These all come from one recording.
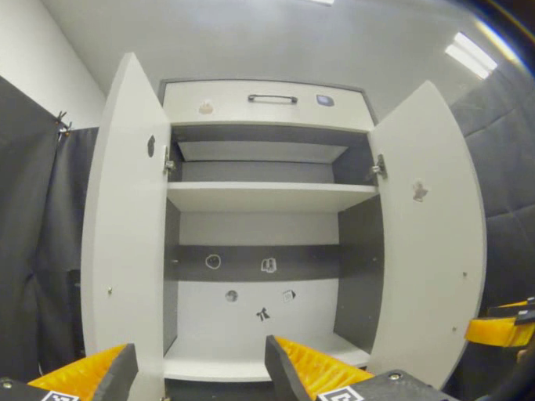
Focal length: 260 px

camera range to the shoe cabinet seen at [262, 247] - 73 cm
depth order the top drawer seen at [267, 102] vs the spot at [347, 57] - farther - the spot at [347, 57]
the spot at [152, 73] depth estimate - 201 cm
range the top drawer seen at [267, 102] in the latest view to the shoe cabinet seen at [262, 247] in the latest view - 45 cm
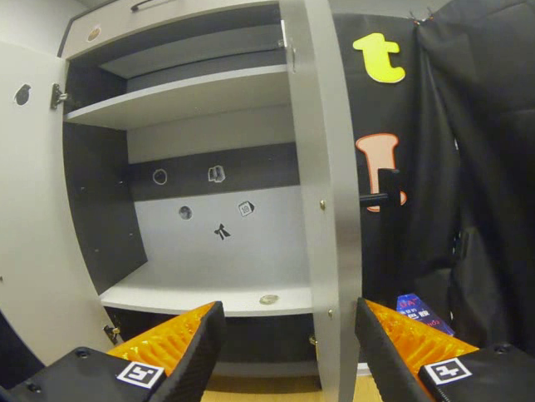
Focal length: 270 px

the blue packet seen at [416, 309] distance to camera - 60 cm
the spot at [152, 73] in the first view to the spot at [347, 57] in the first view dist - 183 cm
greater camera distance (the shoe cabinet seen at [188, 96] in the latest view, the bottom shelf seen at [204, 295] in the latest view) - the bottom shelf
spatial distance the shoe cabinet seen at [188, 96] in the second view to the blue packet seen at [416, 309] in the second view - 80 cm
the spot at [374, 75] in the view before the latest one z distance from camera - 172 cm
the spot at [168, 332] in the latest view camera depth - 11 cm
